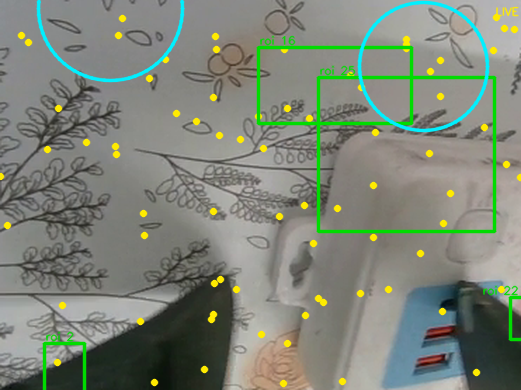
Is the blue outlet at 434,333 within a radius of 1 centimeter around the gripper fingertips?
nope
